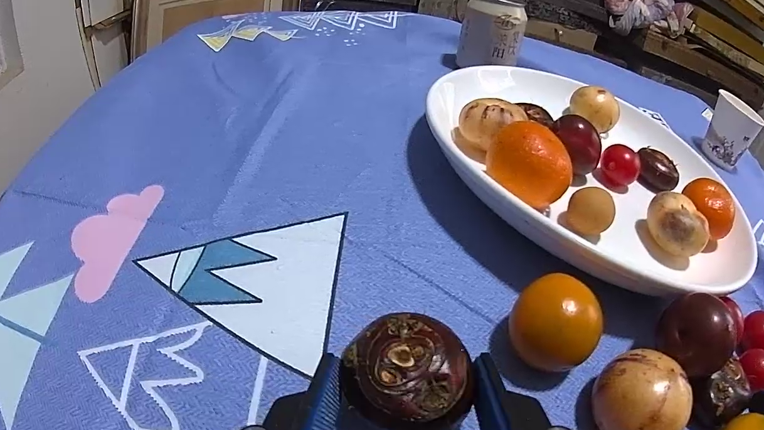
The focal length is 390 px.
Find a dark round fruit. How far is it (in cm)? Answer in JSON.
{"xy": [405, 370], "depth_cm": 10.4}
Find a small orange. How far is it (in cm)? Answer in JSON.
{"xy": [527, 160], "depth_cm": 17.6}
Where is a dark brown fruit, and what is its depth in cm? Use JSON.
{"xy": [722, 395], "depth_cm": 12.6}
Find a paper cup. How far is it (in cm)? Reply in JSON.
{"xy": [722, 129], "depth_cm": 32.3}
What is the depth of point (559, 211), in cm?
20.9
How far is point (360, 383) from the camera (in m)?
0.105
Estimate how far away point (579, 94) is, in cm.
28.5
